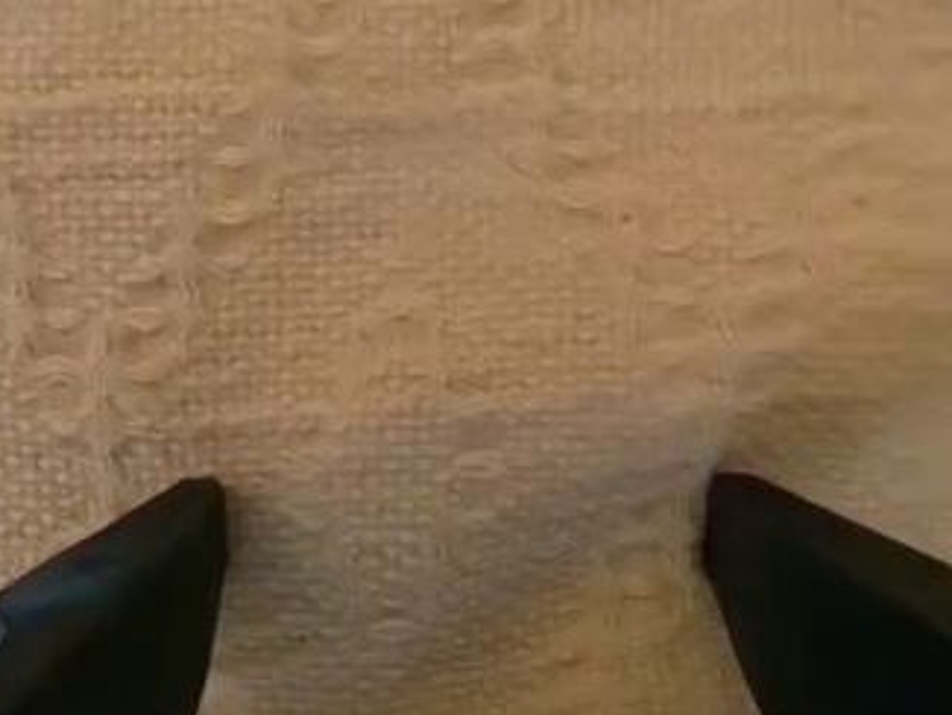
> Give a pixel on the cloth, and its distance along the optical axis in mm.
420,162, 101 mm
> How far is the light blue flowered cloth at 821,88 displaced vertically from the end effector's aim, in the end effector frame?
light blue flowered cloth not found
